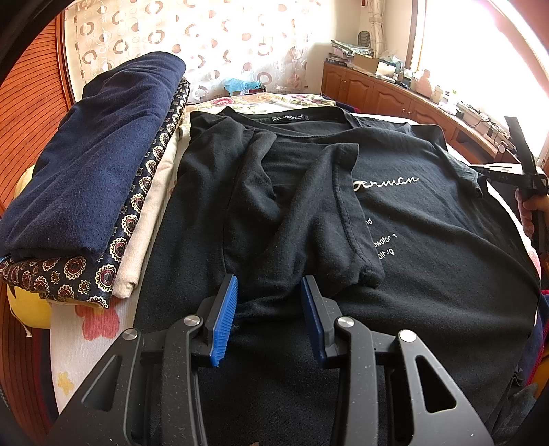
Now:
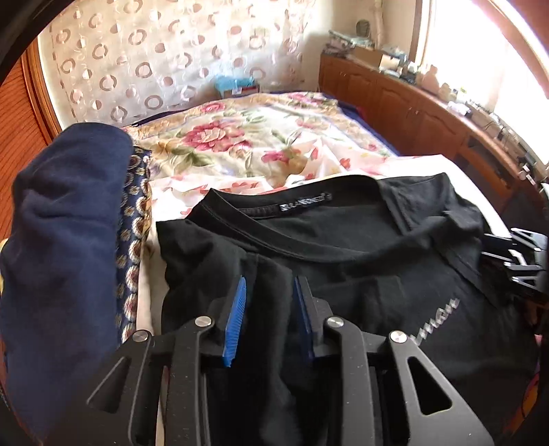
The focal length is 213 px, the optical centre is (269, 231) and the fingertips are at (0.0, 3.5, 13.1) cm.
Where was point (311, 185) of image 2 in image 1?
[294, 111]
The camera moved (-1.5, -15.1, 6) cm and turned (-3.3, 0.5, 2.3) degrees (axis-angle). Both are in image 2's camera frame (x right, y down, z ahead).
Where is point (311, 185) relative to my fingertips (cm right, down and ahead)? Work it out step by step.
Match in image 1: (294, 111)
Lens distortion: too large to triangulate
Depth: about 21.3 cm
Right of the camera: about 4.3 cm
Down from the camera: about -4.8 cm
From the fingertips = (right, down, depth) - fingertips = (4.3, -4.8, 21.3) - (0.0, 3.5, 13.1) = (4.3, -8.3, 8.2) cm
Between the fingers? no
